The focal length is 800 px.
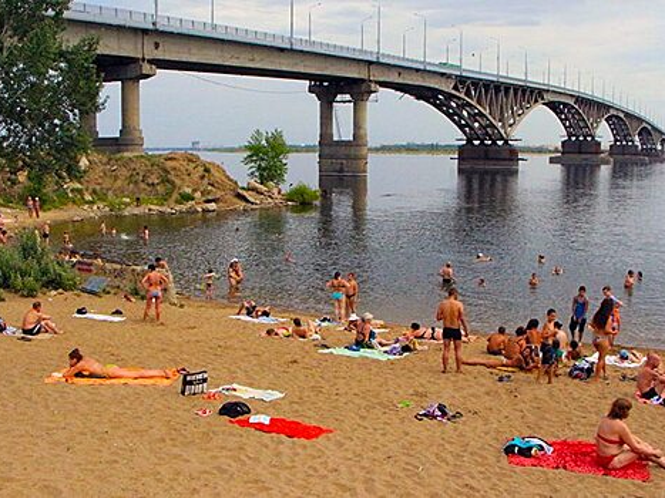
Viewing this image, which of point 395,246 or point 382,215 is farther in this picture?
point 382,215

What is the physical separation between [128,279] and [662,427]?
19756 millimetres

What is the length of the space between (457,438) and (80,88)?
18685 millimetres

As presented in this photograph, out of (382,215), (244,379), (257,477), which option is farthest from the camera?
(382,215)

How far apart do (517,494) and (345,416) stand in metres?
3.80

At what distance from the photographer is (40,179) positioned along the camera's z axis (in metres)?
26.2

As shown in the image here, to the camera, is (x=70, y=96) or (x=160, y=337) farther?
(x=70, y=96)

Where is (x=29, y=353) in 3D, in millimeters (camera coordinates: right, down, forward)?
(-6208, 2145, 16559)

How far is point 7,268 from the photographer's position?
79.2 ft

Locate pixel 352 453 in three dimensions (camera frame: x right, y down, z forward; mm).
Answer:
(279, 2846, 11106)

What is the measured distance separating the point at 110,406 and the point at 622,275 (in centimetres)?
2847

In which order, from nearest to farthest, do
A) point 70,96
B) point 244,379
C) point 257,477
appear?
point 257,477 → point 244,379 → point 70,96

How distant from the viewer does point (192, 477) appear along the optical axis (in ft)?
32.1

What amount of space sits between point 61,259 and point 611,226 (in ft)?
134

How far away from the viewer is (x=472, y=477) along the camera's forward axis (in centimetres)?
1046

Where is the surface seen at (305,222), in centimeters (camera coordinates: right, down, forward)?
(-192, -188, 5710)

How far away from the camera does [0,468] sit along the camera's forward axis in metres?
9.52

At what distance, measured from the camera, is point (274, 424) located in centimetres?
1212

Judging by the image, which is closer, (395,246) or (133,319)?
(133,319)

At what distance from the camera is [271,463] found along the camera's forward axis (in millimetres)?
10485

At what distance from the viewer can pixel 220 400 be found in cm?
1352

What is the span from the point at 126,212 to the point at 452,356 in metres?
46.5

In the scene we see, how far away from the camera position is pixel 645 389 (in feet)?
49.0
